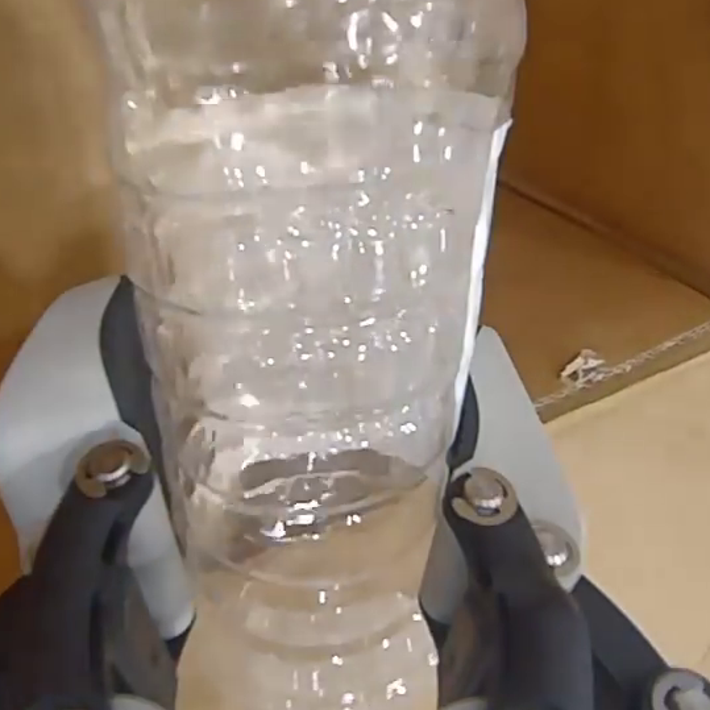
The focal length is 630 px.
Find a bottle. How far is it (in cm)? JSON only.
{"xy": [312, 29], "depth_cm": 7.5}
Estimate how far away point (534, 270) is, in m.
0.25
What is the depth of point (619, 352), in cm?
20.7
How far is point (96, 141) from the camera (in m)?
0.25
